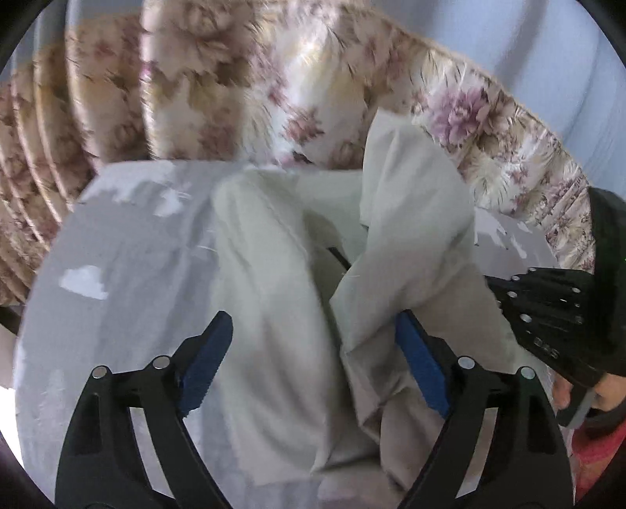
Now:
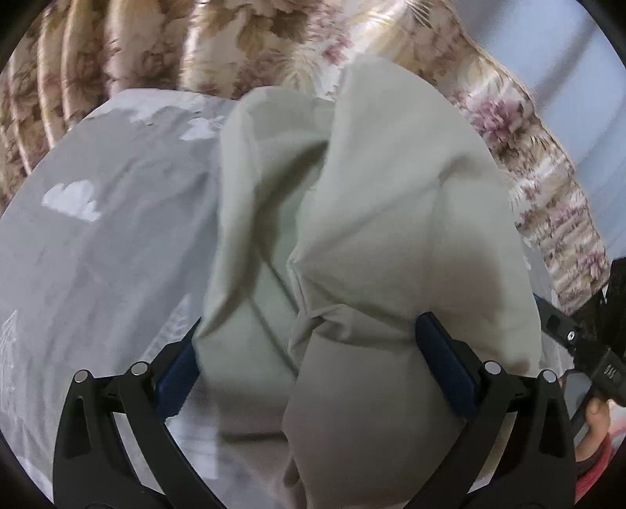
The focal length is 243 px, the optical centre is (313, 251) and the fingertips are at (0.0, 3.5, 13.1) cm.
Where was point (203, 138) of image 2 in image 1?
[174, 212]
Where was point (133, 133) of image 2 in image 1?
[119, 214]
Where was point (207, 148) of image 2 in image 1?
[178, 222]
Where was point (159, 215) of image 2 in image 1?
[148, 290]
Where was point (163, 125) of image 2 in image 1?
[141, 202]
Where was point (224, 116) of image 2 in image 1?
[191, 184]
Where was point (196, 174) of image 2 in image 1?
[172, 251]
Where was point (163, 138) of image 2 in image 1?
[142, 217]
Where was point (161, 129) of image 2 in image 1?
[140, 207]
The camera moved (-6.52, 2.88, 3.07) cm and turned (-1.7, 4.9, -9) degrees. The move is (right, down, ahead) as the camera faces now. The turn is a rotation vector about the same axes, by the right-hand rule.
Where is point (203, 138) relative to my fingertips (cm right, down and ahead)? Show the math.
Same point in image 1: (174, 212)
Lens distortion: too large to triangulate
Estimated depth ≈ 19.1 cm
Right of the camera ≈ -10.2 cm
Down from the camera ≈ -10.5 cm
Offset = (right, down, depth) - fingertips = (-10.2, -10.5, 19.1) - (0.0, 3.5, 13.1) = (-10.2, -14.0, 6.0) cm
Would closing now pinch that exact spot? no
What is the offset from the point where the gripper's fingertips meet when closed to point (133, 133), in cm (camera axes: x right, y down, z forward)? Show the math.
Same point in image 1: (119, 214)
Lens distortion: too large to triangulate
Estimated depth ≈ 16.5 cm
Right of the camera ≈ -17.4 cm
Down from the camera ≈ -11.4 cm
Offset = (right, down, depth) - fingertips = (-17.4, -11.4, 16.5) - (0.0, 3.5, 13.1) = (-17.4, -14.9, 3.4) cm
Would closing now pinch that exact spot? no
